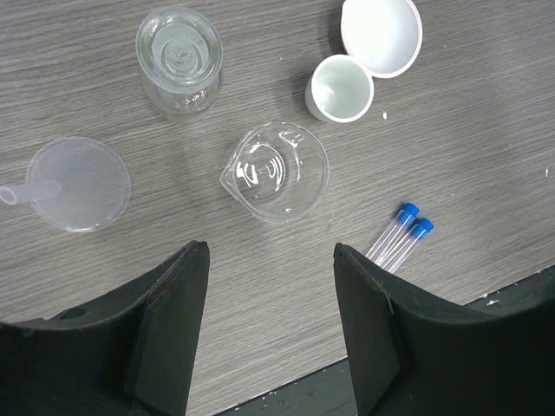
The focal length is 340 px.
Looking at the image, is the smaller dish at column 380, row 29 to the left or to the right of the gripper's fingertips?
Right
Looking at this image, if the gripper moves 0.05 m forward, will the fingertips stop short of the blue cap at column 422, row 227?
Yes
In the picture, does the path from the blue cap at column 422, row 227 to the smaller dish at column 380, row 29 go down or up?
Up
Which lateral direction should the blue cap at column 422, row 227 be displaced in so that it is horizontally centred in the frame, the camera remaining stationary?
Left
